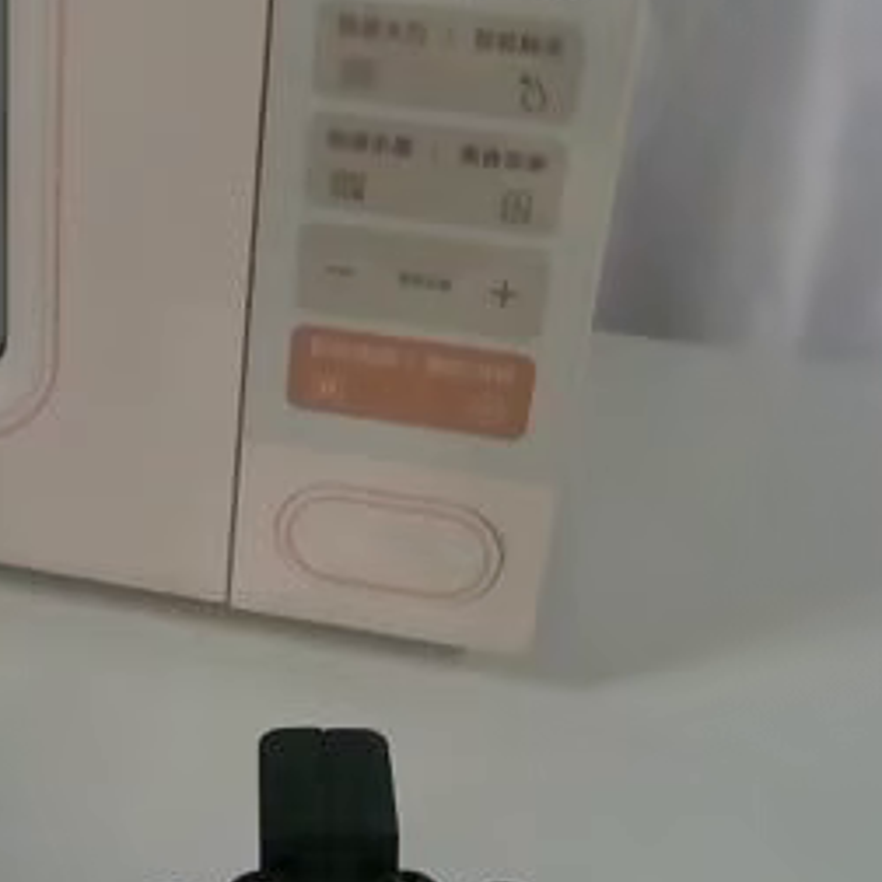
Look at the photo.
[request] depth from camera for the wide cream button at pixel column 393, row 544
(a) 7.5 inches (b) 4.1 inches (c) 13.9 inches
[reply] c
